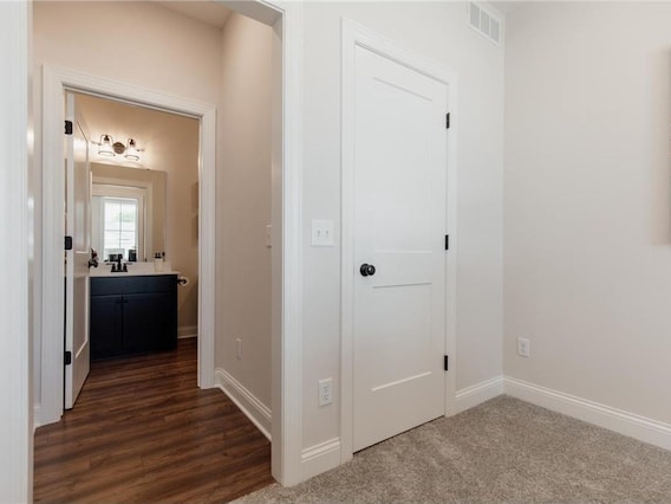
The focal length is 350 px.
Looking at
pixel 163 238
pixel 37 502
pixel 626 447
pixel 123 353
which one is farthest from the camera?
pixel 163 238

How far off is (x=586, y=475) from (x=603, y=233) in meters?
1.32

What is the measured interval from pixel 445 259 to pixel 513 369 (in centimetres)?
106

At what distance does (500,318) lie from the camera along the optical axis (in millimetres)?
2567

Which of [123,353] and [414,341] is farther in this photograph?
[123,353]

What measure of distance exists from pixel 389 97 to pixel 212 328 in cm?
209

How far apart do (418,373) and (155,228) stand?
141 inches

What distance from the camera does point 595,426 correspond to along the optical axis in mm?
2055

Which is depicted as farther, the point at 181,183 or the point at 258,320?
the point at 181,183

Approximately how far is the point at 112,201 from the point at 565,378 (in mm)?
4550

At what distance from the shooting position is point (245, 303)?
7.81 ft

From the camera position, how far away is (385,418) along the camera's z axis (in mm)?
1902

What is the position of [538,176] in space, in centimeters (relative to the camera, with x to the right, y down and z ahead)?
(141, -52, 239)

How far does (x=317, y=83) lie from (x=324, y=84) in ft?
0.13

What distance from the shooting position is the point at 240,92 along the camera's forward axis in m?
2.46

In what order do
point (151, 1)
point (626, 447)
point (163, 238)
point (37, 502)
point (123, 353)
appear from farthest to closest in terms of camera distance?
point (163, 238), point (123, 353), point (151, 1), point (626, 447), point (37, 502)

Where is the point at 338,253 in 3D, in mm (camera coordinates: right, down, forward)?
(15, 9, 1696)

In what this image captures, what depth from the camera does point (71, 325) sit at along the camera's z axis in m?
2.25

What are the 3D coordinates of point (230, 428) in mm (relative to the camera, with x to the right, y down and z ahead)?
(-619, 1047, 2053)

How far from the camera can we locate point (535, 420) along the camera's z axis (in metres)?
2.12

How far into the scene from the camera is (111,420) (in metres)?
2.13

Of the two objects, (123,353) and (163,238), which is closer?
(123,353)

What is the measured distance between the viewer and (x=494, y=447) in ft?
5.93
